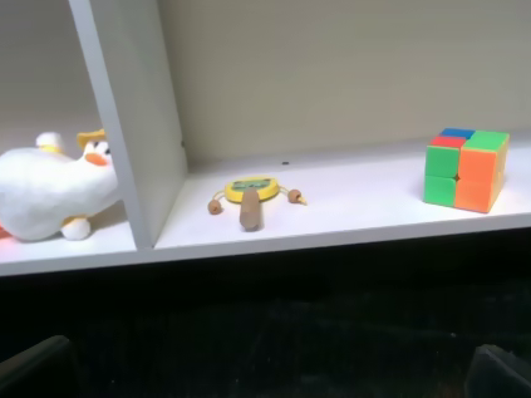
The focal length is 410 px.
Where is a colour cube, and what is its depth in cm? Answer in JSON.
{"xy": [466, 155], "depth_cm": 30.4}
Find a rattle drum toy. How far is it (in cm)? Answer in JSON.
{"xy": [247, 191], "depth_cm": 36.9}
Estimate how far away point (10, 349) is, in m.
0.366
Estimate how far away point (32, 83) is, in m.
0.410
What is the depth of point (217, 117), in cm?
44.8
